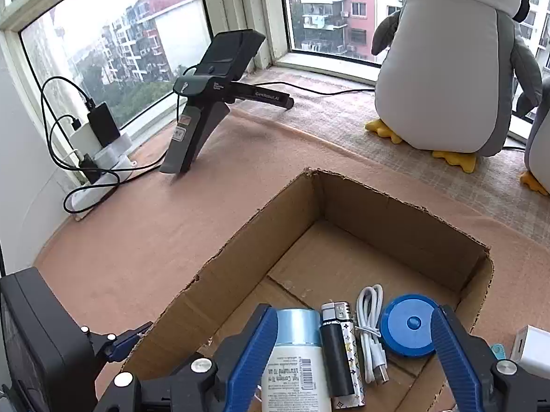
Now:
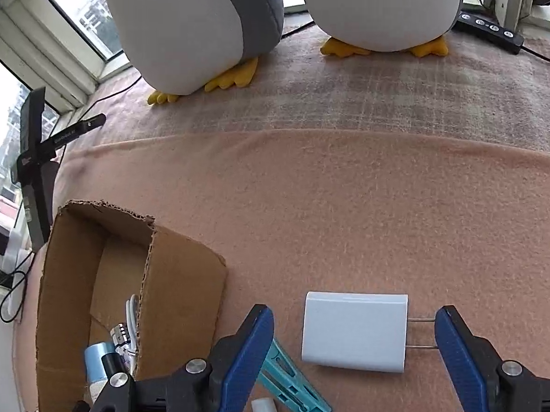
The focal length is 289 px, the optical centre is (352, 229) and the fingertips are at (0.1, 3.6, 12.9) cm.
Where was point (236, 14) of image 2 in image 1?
[494, 124]
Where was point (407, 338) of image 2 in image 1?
out of view
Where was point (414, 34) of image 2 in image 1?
out of view
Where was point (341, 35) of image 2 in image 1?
[539, 176]
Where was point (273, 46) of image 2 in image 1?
[491, 155]
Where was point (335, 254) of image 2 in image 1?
[527, 311]
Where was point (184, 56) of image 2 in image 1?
[440, 123]
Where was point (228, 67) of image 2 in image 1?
[460, 151]
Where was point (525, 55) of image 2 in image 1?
out of view
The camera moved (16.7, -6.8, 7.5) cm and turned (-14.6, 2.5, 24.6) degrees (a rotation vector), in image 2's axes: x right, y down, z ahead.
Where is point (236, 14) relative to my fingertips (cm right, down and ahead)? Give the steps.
In image 1: (494, 124)
Lens distortion: too large to triangulate
Depth ≈ 16.9 cm
Right of the camera ≈ -9.3 cm
Down from the camera ≈ -17.2 cm
Offset = (right, down, depth) - fingertips = (-9.3, -17.2, 16.9) - (0.1, 3.6, 12.9) = (-9.4, -20.8, 4.0) cm
Is that point where the fingertips would close? no
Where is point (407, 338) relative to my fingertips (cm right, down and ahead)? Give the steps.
In image 1: out of view, so can't triangulate
Depth ≈ 13.7 cm
Right of the camera ≈ 2.8 cm
Down from the camera ≈ 5.5 cm
Offset = (right, down, depth) - fingertips = (2.8, 5.5, 13.7) - (0.1, 3.6, 12.9) = (2.7, 1.9, 0.8) cm
Is that point where the fingertips would close? no
